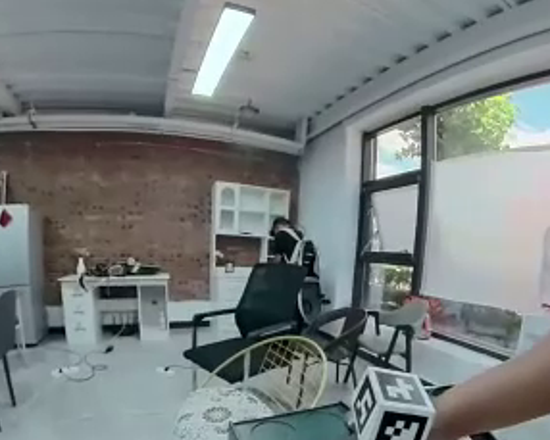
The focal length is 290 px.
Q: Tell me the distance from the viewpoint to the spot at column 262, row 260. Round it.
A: 4.4 meters, roughly.
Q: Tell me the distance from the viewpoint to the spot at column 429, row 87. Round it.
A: 2.7 meters, roughly.
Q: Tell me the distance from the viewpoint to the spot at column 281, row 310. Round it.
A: 1.7 meters, roughly.
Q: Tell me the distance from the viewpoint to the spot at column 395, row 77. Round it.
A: 3.0 meters, roughly.
